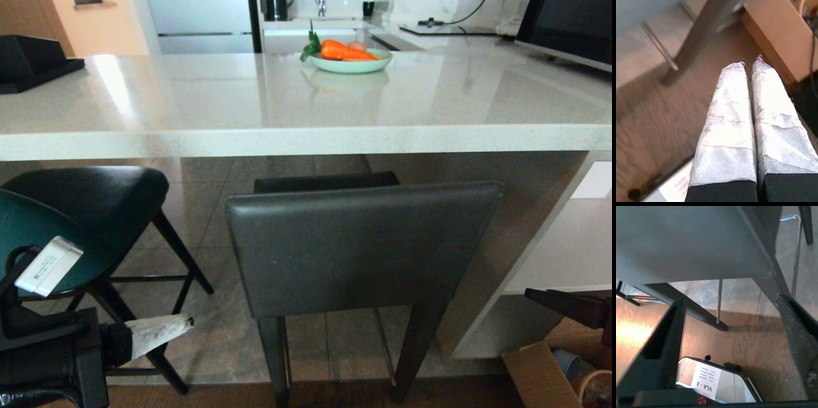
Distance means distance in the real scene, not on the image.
pixel x=649, y=139 to pixel x=657, y=41 straight line: 12.3 inches
depth to pixel x=802, y=198: 2.9 inches
pixel x=711, y=131 distance to camera: 3.7 inches
farthest of pixel x=634, y=175 and pixel x=657, y=41: pixel x=657, y=41
distance from pixel x=711, y=131 to pixel x=802, y=198: 1.3 inches
pixel x=634, y=175 distance from pixel x=635, y=90: 9.2 inches
estimated depth of pixel x=649, y=139: 34.4 inches
